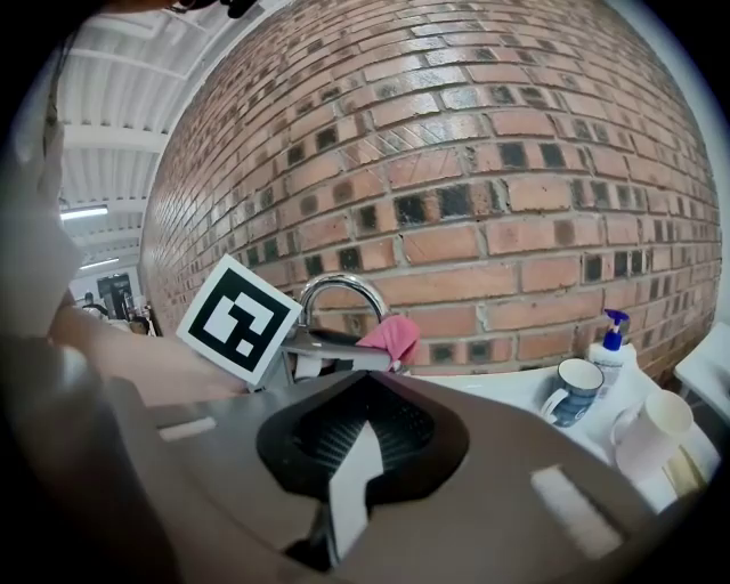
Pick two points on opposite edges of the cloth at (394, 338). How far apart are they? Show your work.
Real span ≈ 5.5 cm
Edge pixels: (375, 327), (414, 350)
Apparent span = sqrt((414 - 375)^2 + (350 - 327)^2) = 45 px
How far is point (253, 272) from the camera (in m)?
0.402
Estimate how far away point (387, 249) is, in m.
0.272
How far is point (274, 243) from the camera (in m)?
0.355
